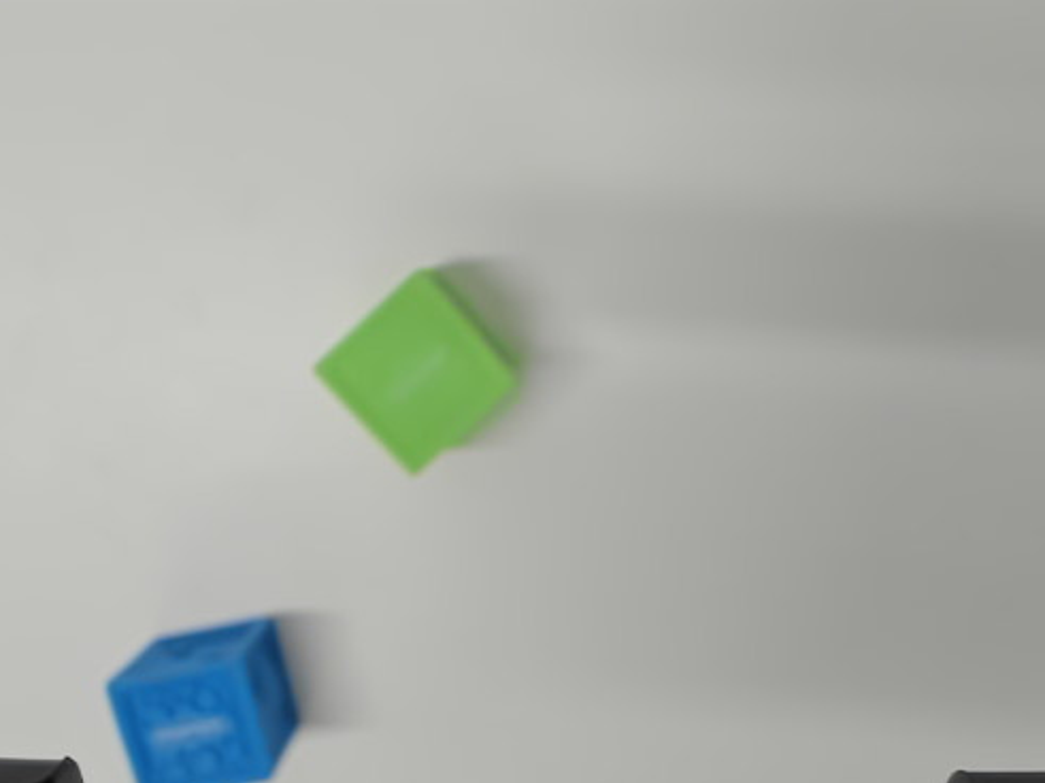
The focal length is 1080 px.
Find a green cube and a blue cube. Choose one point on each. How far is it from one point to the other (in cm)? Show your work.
Green cube: at (422, 373), depth ~ 39.4 cm
Blue cube: at (205, 707), depth ~ 42.4 cm
Offset across the image ~ 15.5 cm
Depth offset = 42.4 - 39.4 = 3.0 cm
Distance = sqrt(offset across the image**2 + depth offset**2) = sqrt(15.5**2 + 3.0**2) = 15.8 cm
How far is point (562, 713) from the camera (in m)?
0.476
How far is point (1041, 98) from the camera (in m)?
0.419
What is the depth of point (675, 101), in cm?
42.1
